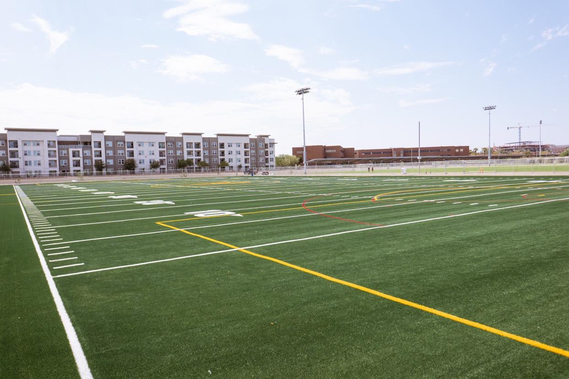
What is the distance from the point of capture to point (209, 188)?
108ft

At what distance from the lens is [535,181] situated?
29391 millimetres

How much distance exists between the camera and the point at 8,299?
5.87 m

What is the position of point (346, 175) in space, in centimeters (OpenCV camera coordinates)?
(915, -214, 5838)

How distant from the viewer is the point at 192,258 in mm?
8227

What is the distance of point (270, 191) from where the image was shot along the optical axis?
27766 mm

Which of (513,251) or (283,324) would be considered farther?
(513,251)

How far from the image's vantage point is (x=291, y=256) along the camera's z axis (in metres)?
8.15

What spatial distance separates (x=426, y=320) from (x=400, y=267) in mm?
2341

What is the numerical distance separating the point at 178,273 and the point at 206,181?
41.9m

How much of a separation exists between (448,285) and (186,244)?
20.3 ft

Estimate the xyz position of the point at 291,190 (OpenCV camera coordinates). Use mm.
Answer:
(470, 81, 27828)

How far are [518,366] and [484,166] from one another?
51.0m

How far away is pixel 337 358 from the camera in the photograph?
3934mm

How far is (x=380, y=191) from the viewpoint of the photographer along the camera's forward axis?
2458 cm

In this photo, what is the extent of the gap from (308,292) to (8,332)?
3.85m

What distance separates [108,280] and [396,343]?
4.94 meters

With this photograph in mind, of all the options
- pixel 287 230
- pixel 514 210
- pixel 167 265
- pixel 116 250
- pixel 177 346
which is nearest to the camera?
pixel 177 346

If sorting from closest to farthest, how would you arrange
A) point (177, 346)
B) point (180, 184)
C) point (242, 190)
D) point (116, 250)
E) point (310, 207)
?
point (177, 346), point (116, 250), point (310, 207), point (242, 190), point (180, 184)

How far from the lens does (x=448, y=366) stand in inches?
148

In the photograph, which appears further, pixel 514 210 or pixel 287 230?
pixel 514 210

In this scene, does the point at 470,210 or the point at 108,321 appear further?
the point at 470,210

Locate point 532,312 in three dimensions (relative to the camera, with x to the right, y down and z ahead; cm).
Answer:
(305, 152, 484)
